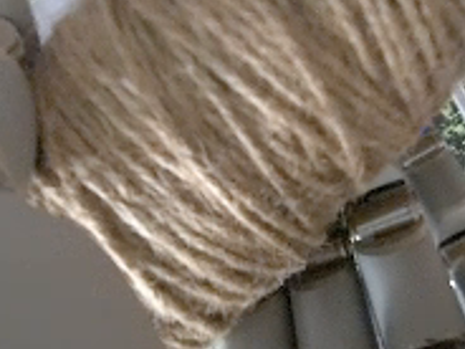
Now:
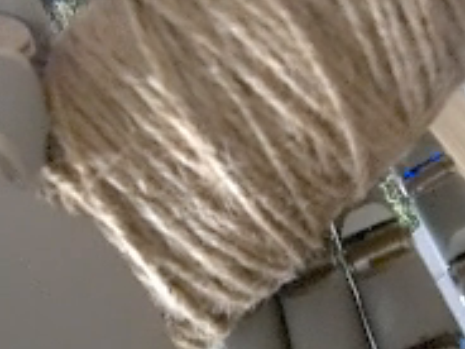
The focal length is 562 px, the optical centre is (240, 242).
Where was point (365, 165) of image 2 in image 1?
moved
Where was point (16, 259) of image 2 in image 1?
moved
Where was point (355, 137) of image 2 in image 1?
moved
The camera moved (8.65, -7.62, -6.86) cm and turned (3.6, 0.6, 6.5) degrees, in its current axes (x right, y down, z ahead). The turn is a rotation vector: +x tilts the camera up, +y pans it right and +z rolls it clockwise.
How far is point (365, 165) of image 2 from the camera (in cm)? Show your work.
Same point in image 1: it moved, so can't triangulate
Estimated depth ≈ 9.7 cm
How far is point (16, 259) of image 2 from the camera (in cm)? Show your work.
Same point in image 1: it moved, so can't triangulate
Estimated depth ≈ 5.6 cm
